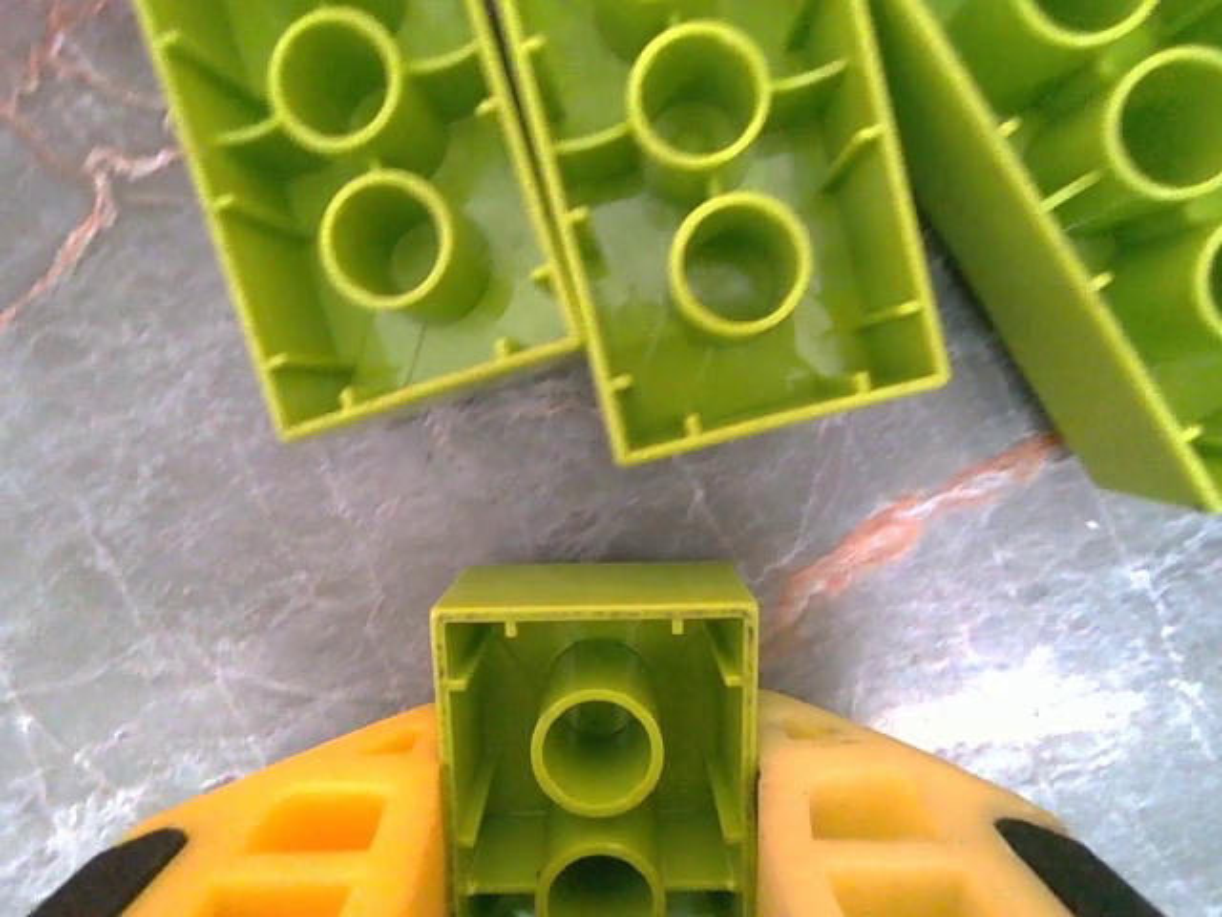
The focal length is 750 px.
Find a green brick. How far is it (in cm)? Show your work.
Pixel: (596, 682)
Endpoints: (442, 740), (755, 740)
Span in the image = 755 - 442 = 313 px
Actual span ≈ 3.0 cm
Distance = focal length · actual span / span in the image = 750 · 3.0 / 313 = 7.2 cm
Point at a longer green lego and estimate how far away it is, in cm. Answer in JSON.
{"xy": [358, 153], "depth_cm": 7.4}
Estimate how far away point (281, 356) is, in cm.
7.5
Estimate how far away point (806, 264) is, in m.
0.069
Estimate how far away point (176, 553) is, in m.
0.100
